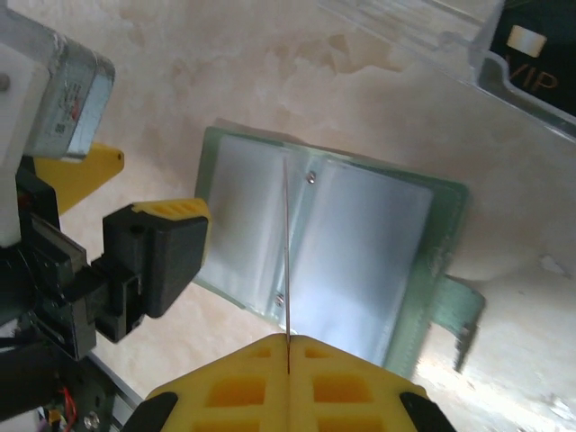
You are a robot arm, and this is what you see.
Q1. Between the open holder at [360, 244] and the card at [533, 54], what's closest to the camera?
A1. The card.

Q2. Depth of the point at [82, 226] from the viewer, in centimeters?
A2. 34.4 cm.

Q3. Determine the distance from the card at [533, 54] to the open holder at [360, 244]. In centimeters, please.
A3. 10.2 cm.

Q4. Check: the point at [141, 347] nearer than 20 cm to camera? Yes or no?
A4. No.

